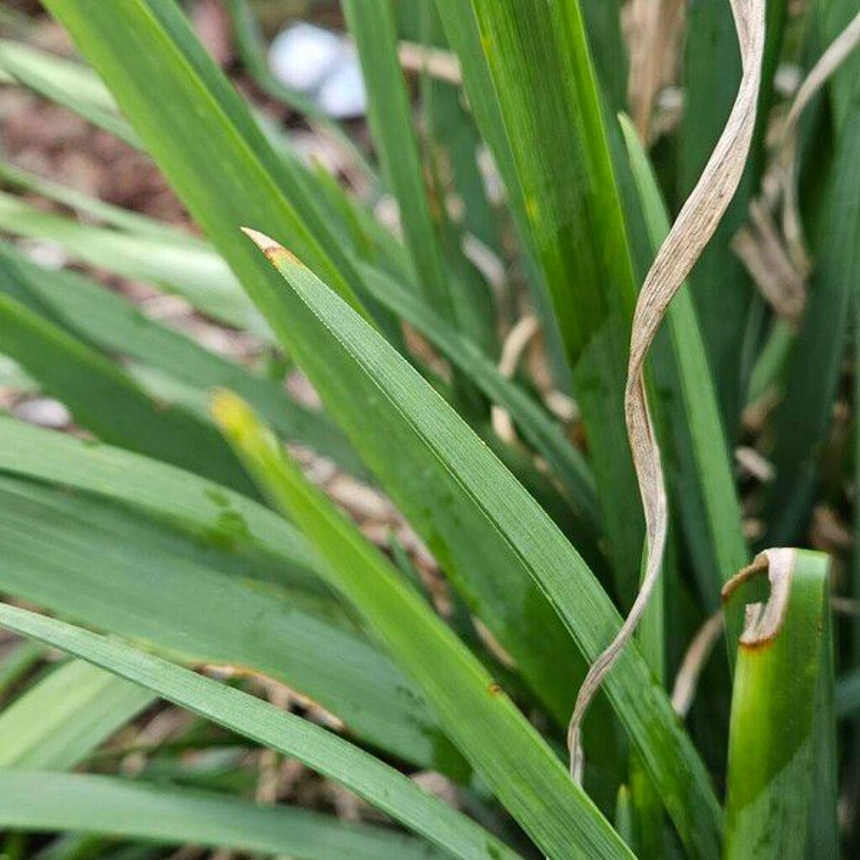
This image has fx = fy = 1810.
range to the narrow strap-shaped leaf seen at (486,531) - 375 millimetres
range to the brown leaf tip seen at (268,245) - 313 millimetres
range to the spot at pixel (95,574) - 395 millimetres
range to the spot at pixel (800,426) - 465 millimetres
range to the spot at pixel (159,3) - 377 millimetres
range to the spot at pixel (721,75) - 425 millimetres
